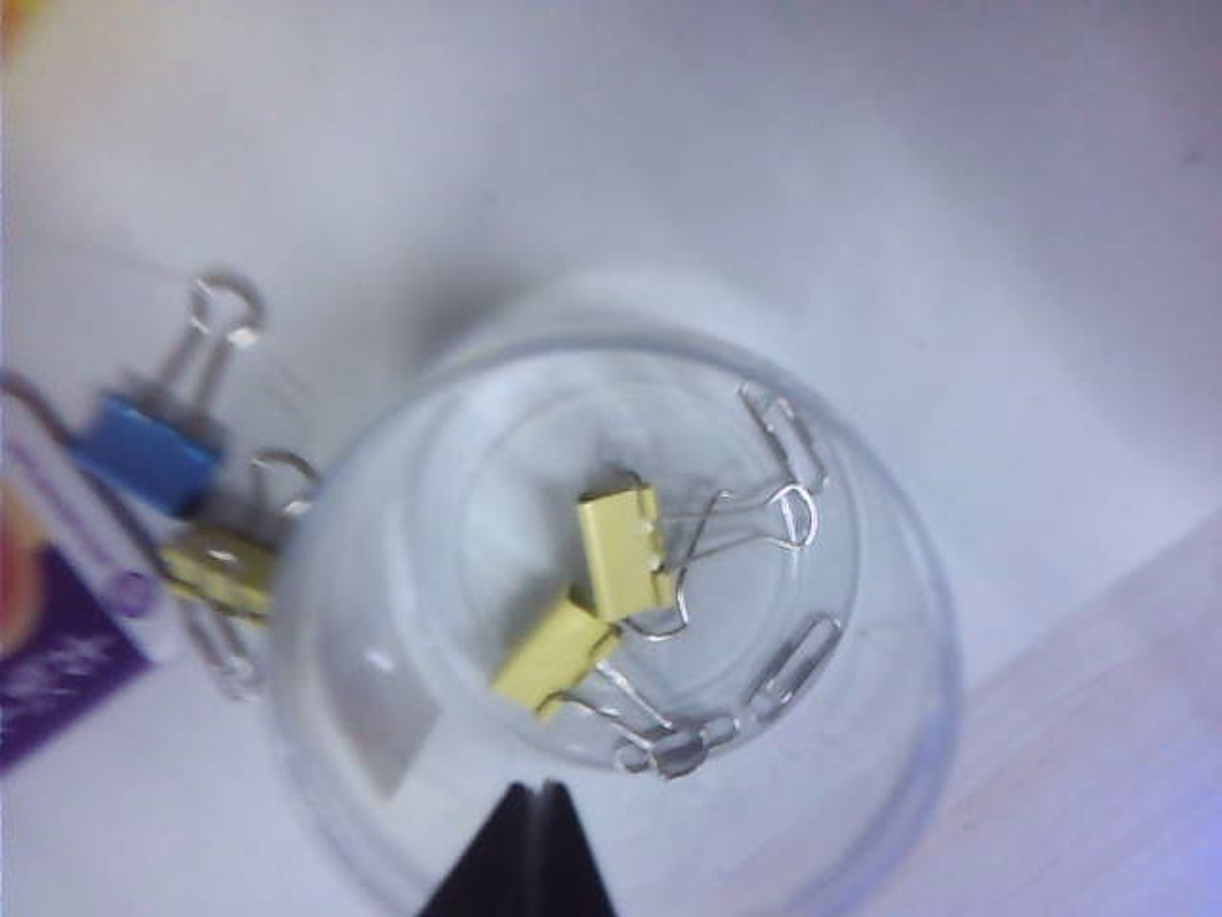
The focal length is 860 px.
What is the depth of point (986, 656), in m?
0.19
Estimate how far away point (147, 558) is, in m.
0.19
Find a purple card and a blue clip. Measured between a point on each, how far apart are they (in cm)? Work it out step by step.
Purple card: at (56, 631), depth ≈ 19.0 cm
Blue clip: at (159, 442), depth ≈ 18.0 cm
Difference in the image plane ≈ 5.0 cm
Depth difference = 19.0 - 18.0 = 1.0 cm
Total distance = sqrt(difference in the image plane^2 + depth difference^2) = sqrt(5.0^2 + 1.0^2) = 5.1 cm
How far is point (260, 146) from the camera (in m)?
0.17
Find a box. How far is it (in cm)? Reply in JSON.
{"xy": [631, 631], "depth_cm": 18.8}
